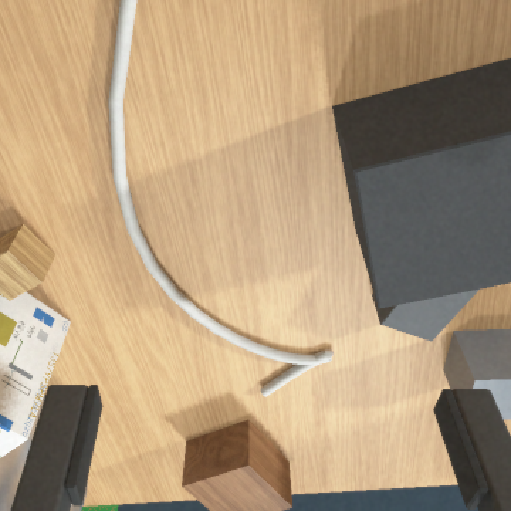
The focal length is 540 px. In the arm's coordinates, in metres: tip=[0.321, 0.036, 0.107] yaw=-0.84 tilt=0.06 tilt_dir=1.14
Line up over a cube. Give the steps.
Cube: at (16, 263)
Where the gripper would land: (259, 172)
Error right in the image ≈ -0.111 m
Error up in the image ≈ -0.038 m
Image right, in the arm's axes = (cos(yaw), sin(yaw)) = (cos(-0.84), sin(-0.84)) = (0.667, -0.745)
Image up, in the arm's axes = (-sin(yaw), cos(yaw)) = (0.745, 0.667)
Move = error right × image right + error up × image up = -0.111 × (0.667, -0.745) + (-0.038) × (0.745, 0.667) = (-0.102, 0.057) m
Target = tip + move = (0.321, 0.036) + (-0.102, 0.057) = (0.219, 0.093) m
Distance to move = √((-0.102)² + 0.057²) = 0.117 m
Lined up before moving (within 0.02 m)? 0.117 ≥ 0.02, so no
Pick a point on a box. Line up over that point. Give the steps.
Box: at (493, 173)
Where the gripper would land: (259, 172)
Error right in the image ≈ 0.073 m
Error up in the image ≈ 0.032 m
Image right, in the arm's axes = (cos(yaw), sin(yaw)) = (cos(-0.84), sin(-0.84)) = (0.667, -0.745)
Image up, in the arm's axes = (-sin(yaw), cos(yaw)) = (0.745, 0.667)
Move = error right × image right + error up × image up = 0.073 × (0.667, -0.745) + 0.032 × (0.745, 0.667) = (0.073, -0.033) m
Target = tip + move = (0.321, 0.036) + (0.073, -0.033) = (0.394, 0.003) m
Distance to move = √(0.073² + (-0.033)²) = 0.080 m
Lined up before moving (within 0.02 m)? 0.080 ≥ 0.02, so no
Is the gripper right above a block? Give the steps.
Block: at (496, 368)
Where the gripper would land: (259, 172)
Error right in the image ≈ 0.126 m
Error up in the image ≈ -0.094 m
Image right, in the arm's axes = (cos(yaw), sin(yaw)) = (cos(-0.84), sin(-0.84)) = (0.667, -0.745)
Image up, in the arm's axes = (-sin(yaw), cos(yaw)) = (0.745, 0.667)
Move = error right × image right + error up × image up = 0.126 × (0.667, -0.745) + (-0.094) × (0.745, 0.667) = (0.014, -0.157) m
Target = tip + move = (0.321, 0.036) + (0.014, -0.157) = (0.335, -0.121) m
Distance to move = √(0.014² + (-0.157)²) = 0.158 m
Lined up (within 0.02 m)? 0.158 ≥ 0.02, so no
